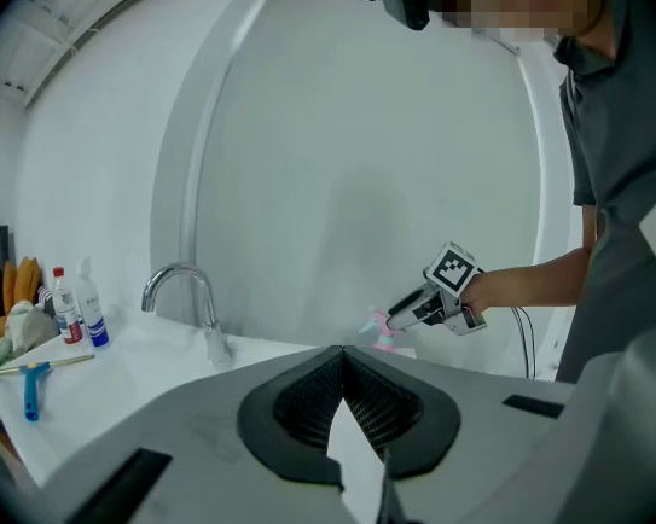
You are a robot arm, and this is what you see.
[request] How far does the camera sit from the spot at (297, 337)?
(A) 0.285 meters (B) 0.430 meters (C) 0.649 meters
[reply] (C)
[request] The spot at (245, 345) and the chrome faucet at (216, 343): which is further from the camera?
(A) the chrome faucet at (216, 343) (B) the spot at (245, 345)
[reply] (B)
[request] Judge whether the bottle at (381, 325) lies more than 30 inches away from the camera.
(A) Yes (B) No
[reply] (B)
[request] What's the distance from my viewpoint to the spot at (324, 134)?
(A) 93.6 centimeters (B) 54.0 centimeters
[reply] (B)
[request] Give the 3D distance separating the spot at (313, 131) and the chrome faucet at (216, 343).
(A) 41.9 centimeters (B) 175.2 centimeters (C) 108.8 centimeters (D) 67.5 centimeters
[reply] (D)
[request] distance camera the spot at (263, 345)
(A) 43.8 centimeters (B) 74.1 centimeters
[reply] (A)
